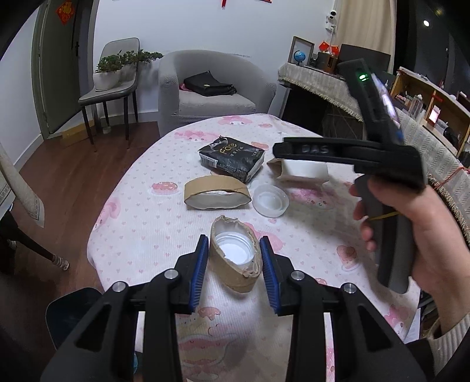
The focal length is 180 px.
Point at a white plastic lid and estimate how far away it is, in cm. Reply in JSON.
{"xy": [270, 199], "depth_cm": 20.6}
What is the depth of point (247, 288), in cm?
11.0
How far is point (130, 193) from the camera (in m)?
0.177
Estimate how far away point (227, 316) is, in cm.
11.1
